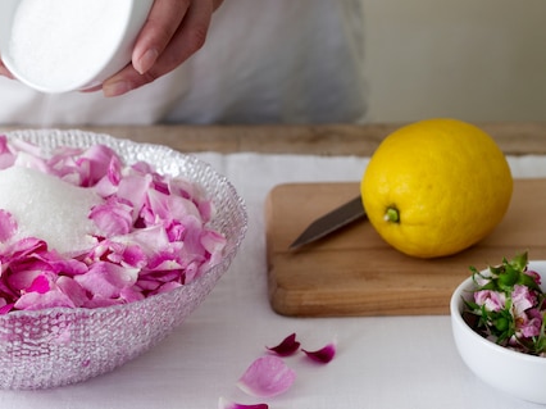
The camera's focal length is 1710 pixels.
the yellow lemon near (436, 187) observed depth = 96.6 centimeters
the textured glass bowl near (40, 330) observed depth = 84.9 centimeters
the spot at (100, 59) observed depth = 89.4 centimeters
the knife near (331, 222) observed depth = 102.8 centimeters
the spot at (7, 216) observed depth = 89.4 centimeters
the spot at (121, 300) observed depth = 86.4 centimeters
